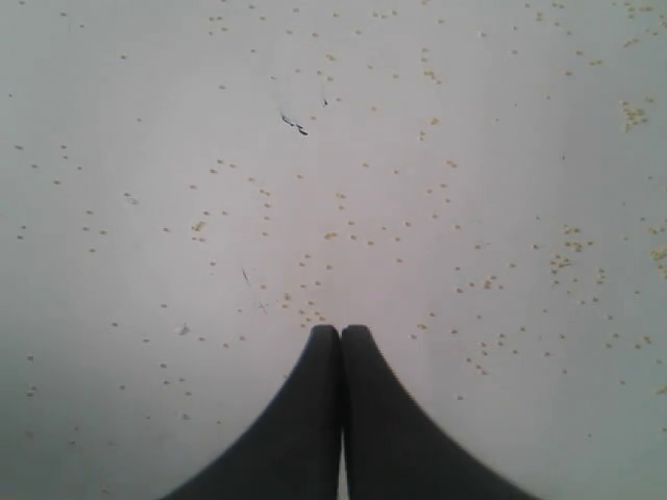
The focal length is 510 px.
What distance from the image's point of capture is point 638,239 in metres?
0.214

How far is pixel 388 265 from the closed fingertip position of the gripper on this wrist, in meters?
0.106

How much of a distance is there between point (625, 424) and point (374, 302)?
0.114 metres

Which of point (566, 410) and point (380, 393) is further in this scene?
point (566, 410)

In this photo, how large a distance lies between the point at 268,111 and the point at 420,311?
0.360 feet

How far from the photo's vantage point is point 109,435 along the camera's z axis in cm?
23.0

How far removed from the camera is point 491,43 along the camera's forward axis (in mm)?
220

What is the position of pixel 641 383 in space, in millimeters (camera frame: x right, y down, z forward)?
(128, 65, 214)

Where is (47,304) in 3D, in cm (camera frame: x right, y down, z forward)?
(-12.8, 3.5, 23.3)

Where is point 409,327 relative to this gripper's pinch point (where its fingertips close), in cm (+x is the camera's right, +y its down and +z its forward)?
(3.2, 1.1, 10.1)

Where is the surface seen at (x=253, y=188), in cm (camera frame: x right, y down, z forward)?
(-3.5, -1.7, 22.6)

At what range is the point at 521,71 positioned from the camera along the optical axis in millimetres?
219

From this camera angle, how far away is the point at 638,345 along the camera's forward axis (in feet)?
0.703

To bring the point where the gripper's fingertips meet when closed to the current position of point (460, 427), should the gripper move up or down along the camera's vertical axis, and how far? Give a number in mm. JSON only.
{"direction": "down", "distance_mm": 53}

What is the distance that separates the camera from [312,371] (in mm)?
94

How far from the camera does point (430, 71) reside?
22.1cm

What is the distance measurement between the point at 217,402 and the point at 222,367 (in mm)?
16

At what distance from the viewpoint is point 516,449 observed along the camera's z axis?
0.713ft

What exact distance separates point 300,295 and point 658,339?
14.9 centimetres

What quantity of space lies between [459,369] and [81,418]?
168 millimetres

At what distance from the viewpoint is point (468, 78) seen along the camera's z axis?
0.220 m

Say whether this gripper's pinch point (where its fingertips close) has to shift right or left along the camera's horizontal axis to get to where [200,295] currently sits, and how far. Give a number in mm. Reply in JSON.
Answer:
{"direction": "left", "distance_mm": 60}

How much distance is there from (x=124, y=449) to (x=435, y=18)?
0.763 feet

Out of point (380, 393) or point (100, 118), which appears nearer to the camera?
point (380, 393)
